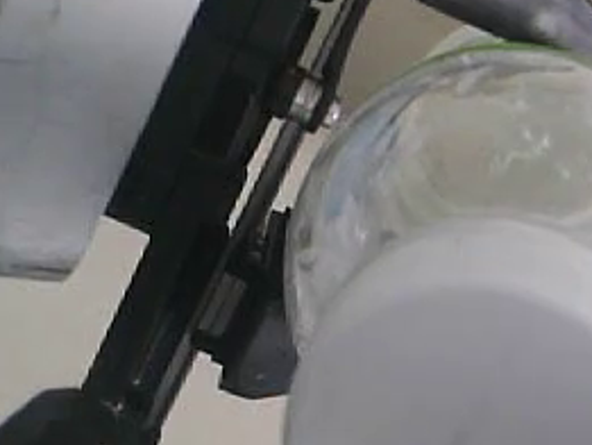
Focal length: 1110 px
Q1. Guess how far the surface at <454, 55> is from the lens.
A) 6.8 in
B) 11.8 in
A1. A

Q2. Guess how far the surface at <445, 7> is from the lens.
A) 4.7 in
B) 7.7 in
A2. B

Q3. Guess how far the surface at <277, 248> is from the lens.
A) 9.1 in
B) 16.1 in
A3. A

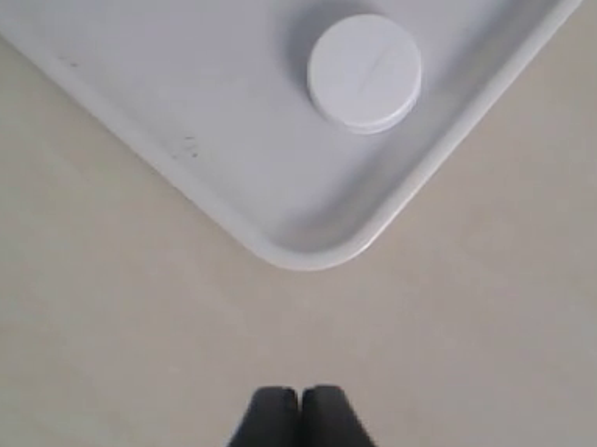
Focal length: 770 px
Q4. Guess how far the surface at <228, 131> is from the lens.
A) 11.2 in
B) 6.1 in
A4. A

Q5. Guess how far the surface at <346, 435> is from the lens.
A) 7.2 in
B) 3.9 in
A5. B

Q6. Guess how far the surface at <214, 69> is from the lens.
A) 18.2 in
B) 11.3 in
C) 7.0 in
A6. B

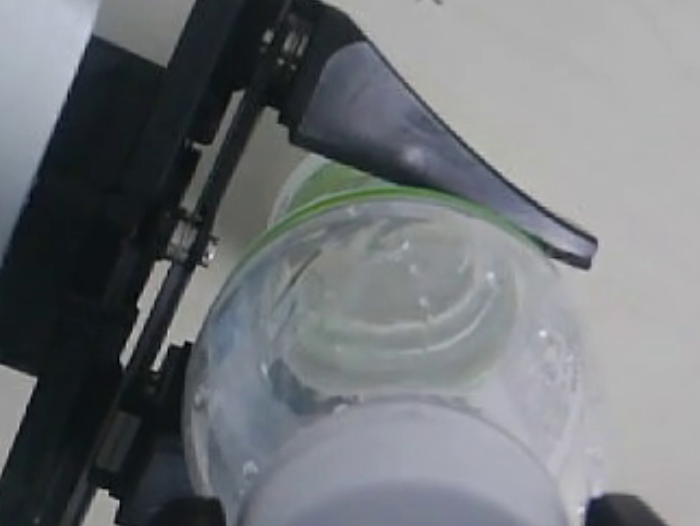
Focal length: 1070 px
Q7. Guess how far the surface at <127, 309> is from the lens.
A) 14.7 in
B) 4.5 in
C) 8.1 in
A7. C

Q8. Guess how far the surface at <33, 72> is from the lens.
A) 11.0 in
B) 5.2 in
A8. B

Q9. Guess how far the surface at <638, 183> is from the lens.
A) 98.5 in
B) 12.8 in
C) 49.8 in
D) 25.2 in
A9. B

